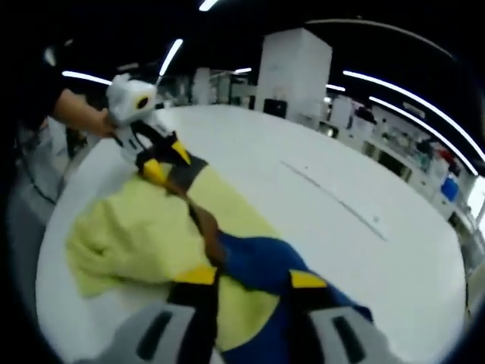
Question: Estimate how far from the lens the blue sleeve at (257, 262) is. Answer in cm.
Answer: Approx. 14 centimeters

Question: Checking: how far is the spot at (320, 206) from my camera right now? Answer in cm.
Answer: Approx. 25 centimeters

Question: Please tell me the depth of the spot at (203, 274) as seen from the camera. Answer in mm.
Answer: Approx. 96 millimeters

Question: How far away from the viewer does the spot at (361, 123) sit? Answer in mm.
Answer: Approx. 1617 millimeters

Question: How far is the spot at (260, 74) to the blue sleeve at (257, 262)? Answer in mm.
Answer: Approx. 3506 millimeters

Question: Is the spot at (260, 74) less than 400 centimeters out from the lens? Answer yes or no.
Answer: Yes

